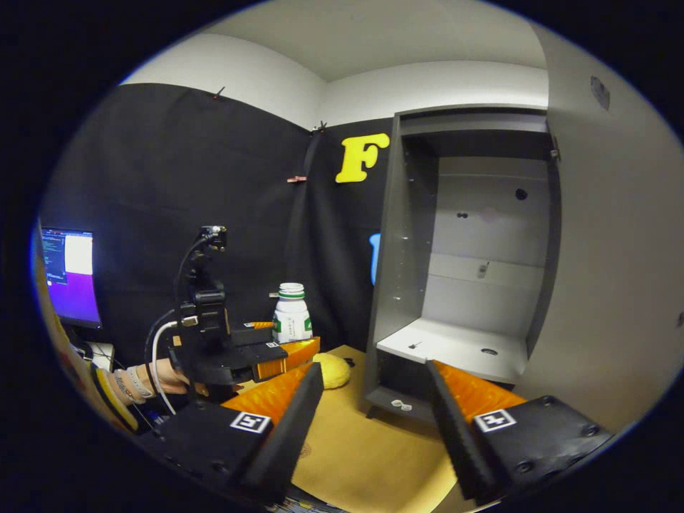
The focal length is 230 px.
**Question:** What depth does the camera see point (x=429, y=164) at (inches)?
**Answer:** Around 22.6 inches.

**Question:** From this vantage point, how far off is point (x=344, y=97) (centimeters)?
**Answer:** Around 132.6 centimeters.

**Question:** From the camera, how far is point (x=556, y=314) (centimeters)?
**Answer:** Around 21.7 centimeters.

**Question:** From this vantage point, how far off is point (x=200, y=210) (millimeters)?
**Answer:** Around 896 millimeters.

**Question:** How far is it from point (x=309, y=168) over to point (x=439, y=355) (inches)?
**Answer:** Around 44.7 inches.

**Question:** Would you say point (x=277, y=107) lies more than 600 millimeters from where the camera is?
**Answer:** Yes.

